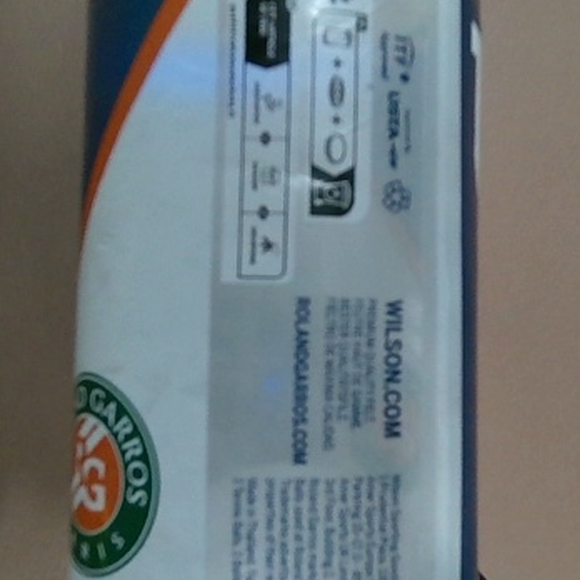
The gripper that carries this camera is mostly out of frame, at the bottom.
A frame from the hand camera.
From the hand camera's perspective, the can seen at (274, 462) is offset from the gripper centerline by 5 cm up.
